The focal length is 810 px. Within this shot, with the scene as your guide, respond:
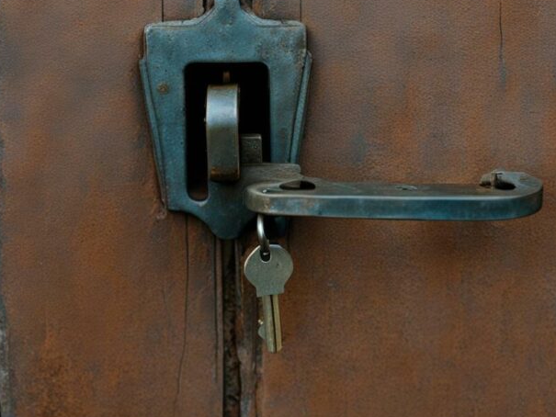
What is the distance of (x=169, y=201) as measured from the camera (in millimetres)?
607

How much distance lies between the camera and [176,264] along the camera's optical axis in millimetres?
624

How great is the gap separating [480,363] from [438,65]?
0.23 metres

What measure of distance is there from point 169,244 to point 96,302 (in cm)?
7

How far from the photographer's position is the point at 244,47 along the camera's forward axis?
59 centimetres

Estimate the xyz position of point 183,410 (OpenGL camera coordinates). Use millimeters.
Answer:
(-75, -159, -639)

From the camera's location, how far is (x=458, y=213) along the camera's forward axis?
528 mm

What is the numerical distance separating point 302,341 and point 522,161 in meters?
0.22

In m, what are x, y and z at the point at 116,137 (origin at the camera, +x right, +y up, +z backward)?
(-0.12, 0.05, -0.61)

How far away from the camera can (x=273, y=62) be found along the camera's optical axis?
594 mm

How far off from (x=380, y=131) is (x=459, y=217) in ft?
0.37

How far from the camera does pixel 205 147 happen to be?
61cm

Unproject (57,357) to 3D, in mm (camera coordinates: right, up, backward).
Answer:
(-173, -117, -635)

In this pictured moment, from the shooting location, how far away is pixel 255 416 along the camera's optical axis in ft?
2.11

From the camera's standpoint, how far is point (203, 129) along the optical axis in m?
0.61

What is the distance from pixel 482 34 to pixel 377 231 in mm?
168

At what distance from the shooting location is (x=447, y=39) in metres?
0.61

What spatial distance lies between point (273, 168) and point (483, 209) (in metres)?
0.15
